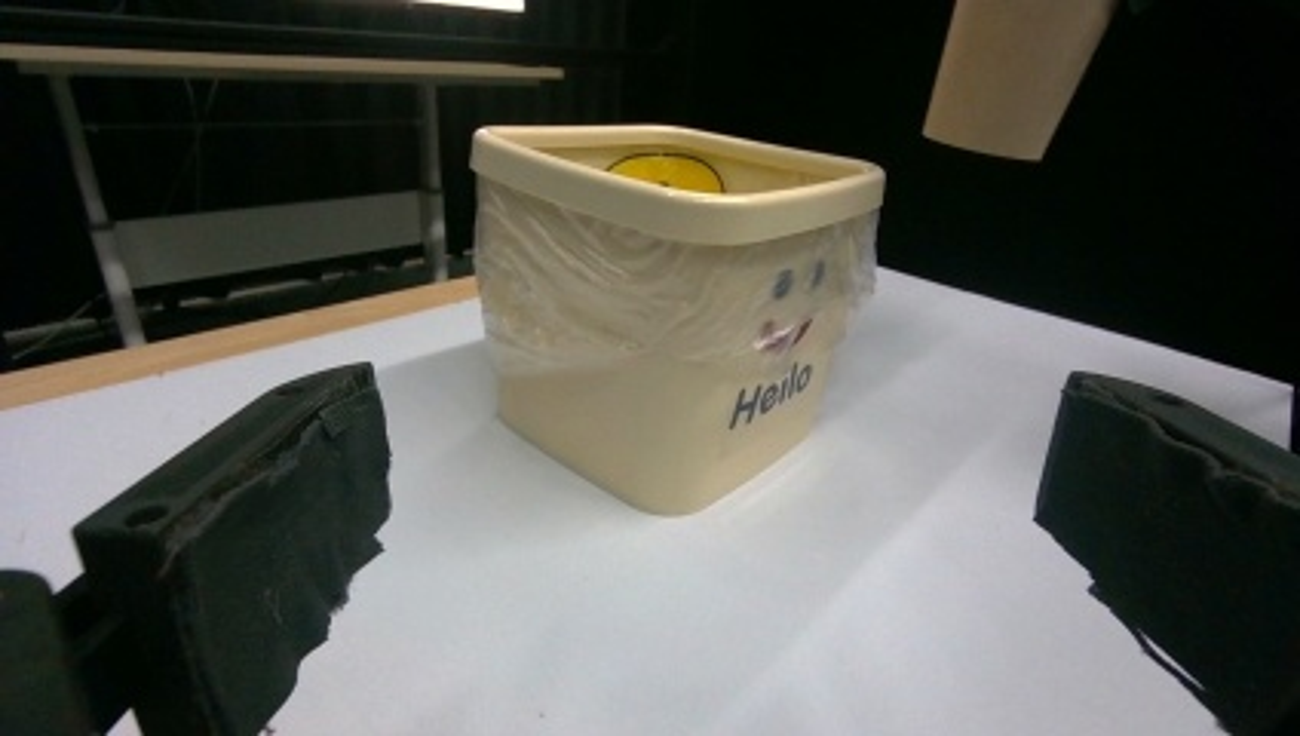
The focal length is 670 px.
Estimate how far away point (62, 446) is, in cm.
31.4
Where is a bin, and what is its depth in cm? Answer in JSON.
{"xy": [676, 240], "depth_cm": 24.6}
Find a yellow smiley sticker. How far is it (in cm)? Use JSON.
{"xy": [669, 170], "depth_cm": 40.2}
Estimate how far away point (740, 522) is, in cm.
30.5
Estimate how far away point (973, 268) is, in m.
1.00
